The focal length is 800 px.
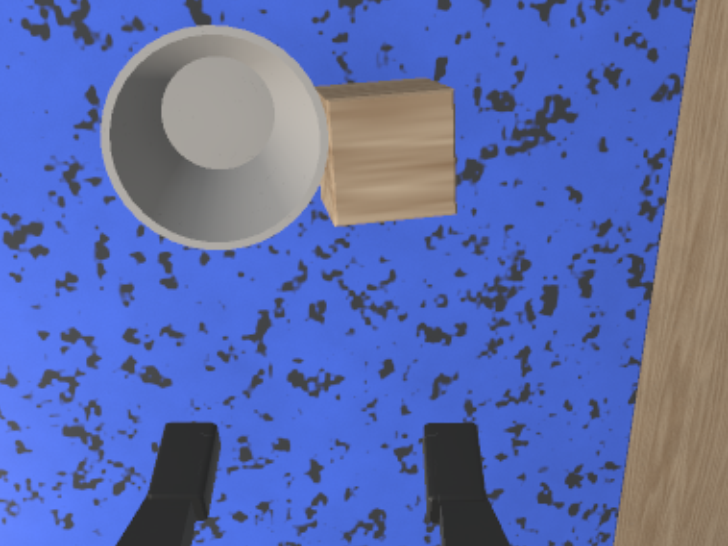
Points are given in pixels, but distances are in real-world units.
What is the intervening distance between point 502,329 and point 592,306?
4.9 cm

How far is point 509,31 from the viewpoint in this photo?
1.188 ft

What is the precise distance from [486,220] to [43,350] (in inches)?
8.65

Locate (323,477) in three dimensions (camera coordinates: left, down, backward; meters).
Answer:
(0.021, 0.107, -0.421)

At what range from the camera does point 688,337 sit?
123.9cm

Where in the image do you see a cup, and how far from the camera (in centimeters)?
(214,137), 35.2 centimeters

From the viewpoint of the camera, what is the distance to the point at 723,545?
1.384 m

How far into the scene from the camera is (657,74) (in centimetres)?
38.0

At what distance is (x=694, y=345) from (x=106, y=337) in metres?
1.076

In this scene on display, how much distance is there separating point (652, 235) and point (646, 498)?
41.24 inches

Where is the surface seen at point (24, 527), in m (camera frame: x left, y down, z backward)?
(0.172, 0.128, -0.402)

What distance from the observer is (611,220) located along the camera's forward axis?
400 mm

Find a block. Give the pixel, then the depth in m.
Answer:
[388,150], 0.318 m

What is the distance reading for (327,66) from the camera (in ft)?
1.161

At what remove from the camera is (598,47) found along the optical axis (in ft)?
1.218

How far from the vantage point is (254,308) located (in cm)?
38.4
